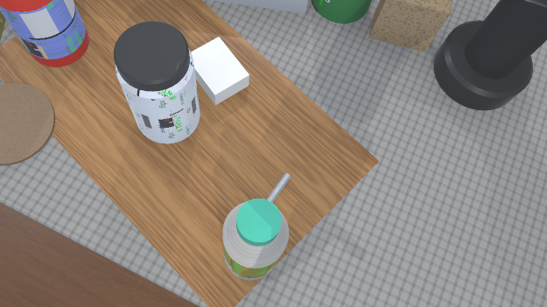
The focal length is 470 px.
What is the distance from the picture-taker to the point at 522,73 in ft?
1.592

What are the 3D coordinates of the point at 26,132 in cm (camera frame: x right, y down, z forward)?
(-23.6, -2.0, 44.6)

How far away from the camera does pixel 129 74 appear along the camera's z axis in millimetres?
352

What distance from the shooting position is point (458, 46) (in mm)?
490

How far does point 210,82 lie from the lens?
18.27 inches

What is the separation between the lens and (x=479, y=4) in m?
0.559

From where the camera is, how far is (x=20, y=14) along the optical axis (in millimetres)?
401

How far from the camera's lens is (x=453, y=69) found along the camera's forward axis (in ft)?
1.578

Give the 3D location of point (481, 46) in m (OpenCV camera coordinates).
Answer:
(0.199, -0.102, 0.458)

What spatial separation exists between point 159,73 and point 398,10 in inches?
10.16

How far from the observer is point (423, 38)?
0.505 meters

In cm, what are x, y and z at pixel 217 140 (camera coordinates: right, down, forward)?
(-5.5, -1.3, 46.5)

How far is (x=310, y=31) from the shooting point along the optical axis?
0.524 m
